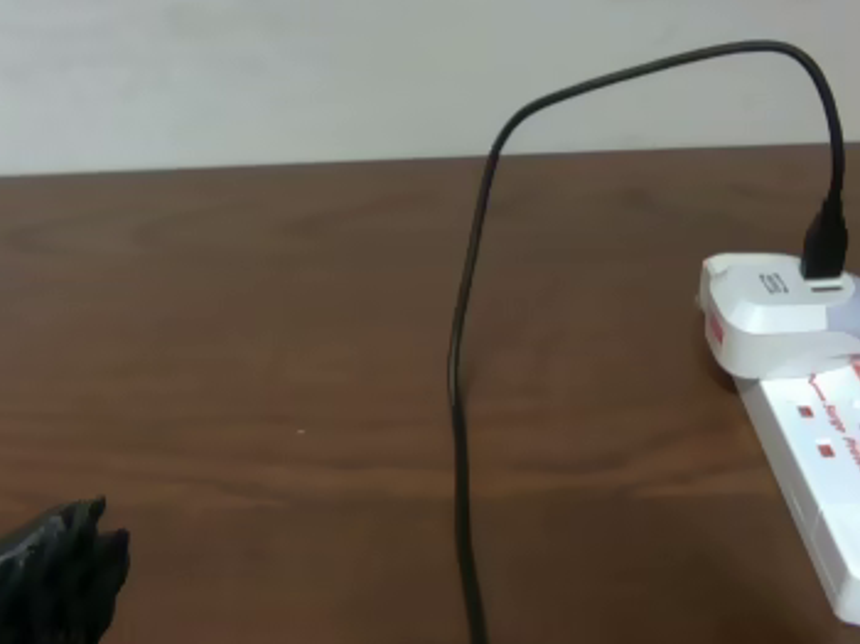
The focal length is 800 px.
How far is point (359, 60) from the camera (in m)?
0.578
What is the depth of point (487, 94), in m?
0.592
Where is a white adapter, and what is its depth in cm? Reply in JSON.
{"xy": [853, 446], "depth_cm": 30.0}
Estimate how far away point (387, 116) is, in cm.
60.1
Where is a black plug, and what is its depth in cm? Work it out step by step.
Pixel: (826, 229)
Endpoints: (824, 202), (824, 278)
Apparent span = 278 - 202 = 76 px
Physical span ≈ 3.3 cm
Distance = focal length × physical span / apparent span = 800 × 3.3 / 76 = 34.7 cm
